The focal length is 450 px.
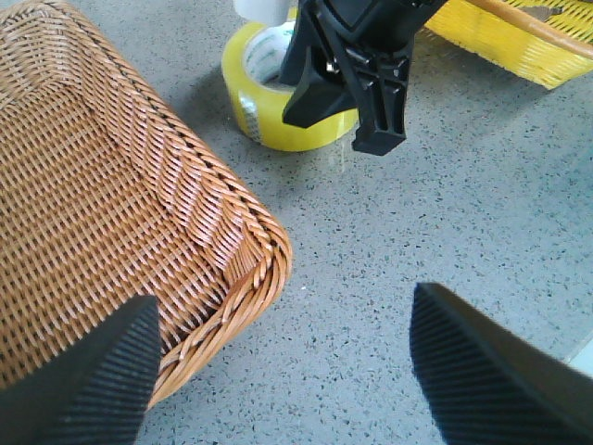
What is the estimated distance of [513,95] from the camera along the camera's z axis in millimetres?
363

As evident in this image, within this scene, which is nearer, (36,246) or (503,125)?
(36,246)

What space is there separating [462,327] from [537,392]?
0.021 m

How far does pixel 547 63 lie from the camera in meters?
0.327

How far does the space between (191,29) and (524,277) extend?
1.213ft

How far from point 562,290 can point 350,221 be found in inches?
5.37

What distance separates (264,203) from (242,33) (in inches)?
5.26

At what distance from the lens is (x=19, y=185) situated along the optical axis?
13.47 inches

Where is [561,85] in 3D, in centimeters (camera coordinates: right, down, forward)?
(20.8, -9.2, 36.2)

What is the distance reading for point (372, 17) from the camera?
221 millimetres

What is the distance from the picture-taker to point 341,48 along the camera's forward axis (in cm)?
23.4

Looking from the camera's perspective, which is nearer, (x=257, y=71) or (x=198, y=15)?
(x=257, y=71)

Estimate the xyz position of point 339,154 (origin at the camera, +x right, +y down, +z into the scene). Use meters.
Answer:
(0.033, -0.037, 0.354)

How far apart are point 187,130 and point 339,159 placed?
0.121 meters

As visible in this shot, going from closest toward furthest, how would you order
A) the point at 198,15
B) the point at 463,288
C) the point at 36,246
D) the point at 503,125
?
1. the point at 463,288
2. the point at 36,246
3. the point at 503,125
4. the point at 198,15

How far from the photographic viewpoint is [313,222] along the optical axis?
12.75 inches

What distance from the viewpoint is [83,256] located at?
30.7cm

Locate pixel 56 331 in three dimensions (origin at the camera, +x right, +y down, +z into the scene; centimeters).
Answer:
(-14.6, 7.9, 28.0)

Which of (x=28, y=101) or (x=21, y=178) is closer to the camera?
(x=21, y=178)

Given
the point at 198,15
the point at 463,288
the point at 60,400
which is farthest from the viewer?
the point at 198,15

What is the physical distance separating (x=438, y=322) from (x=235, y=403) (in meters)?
0.199

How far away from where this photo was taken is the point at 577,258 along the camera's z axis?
0.286m

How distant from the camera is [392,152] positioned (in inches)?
13.74
